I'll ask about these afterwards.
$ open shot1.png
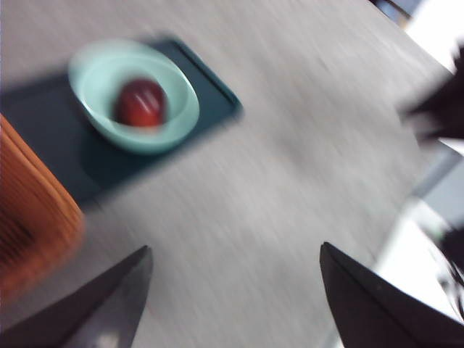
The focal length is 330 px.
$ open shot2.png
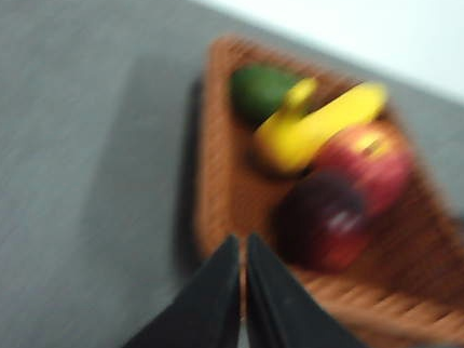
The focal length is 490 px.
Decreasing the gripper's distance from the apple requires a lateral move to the right.
